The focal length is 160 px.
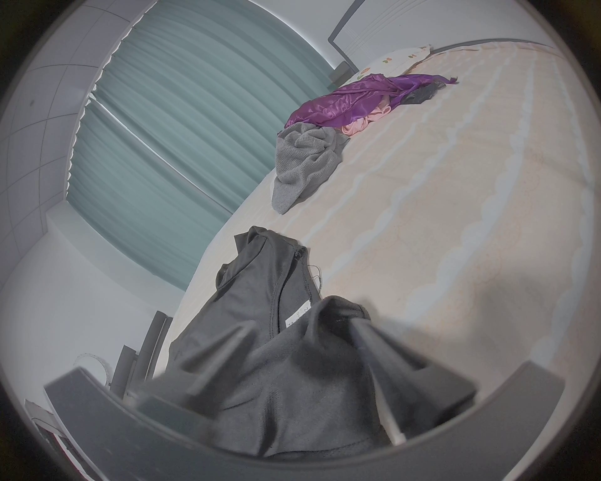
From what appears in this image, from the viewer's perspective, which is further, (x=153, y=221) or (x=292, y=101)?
(x=153, y=221)

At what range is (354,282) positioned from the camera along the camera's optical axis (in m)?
0.13

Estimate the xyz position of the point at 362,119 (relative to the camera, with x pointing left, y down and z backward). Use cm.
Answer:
(-14.9, -29.2, -32.2)

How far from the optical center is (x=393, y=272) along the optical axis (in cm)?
10.9

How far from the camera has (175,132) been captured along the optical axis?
108.3 cm

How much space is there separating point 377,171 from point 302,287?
0.567ft

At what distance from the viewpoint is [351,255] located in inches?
5.85

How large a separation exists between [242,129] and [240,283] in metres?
1.47

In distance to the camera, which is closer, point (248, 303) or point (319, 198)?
point (248, 303)

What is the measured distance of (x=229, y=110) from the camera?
1104 millimetres

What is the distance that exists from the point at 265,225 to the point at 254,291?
0.608 ft

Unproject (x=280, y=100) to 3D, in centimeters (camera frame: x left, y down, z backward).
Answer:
(17.4, -121.4, -113.8)

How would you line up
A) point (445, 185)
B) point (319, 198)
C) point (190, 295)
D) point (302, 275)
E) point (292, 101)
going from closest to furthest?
point (445, 185) → point (302, 275) → point (319, 198) → point (190, 295) → point (292, 101)

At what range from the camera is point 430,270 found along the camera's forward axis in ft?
0.29

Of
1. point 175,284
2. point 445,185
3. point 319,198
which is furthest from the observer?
point 175,284

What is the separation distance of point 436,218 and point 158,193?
208.8cm

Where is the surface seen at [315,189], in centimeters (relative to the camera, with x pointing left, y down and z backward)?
(-2.9, -9.4, -29.3)

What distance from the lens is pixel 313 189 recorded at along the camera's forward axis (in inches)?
11.67

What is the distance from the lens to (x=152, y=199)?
53.72 inches

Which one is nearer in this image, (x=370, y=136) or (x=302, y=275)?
(x=302, y=275)

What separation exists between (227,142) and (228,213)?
2.356 ft

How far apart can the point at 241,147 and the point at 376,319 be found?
5.306ft

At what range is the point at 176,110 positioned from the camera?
974mm
